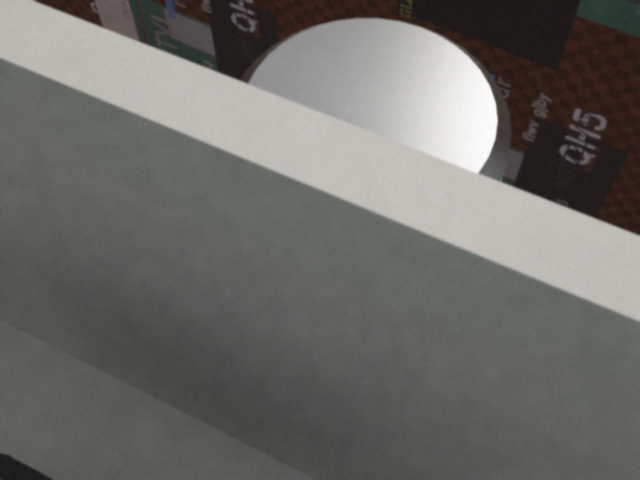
**Say how far point (216, 397) is from point (178, 410).
A) 16.9 centimeters
B) 8.3 centimeters
C) 4.1 centimeters**
C) 4.1 centimeters

**How far into the scene is point (316, 470), counting from the camera?
A) 25.7 centimeters
B) 50.2 centimeters
C) 98.3 centimeters**
A) 25.7 centimeters

**If I'm looking through this camera, how far away is point (412, 31)?
A) 7.5 centimeters
B) 20.3 centimeters
C) 12.3 centimeters**
B) 20.3 centimeters

